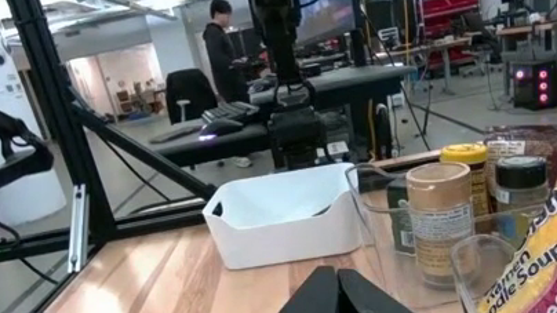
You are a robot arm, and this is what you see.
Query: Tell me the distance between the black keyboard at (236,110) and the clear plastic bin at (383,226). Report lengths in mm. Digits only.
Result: 1052
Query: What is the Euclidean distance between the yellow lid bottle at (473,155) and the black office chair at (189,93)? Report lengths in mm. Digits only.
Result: 4284
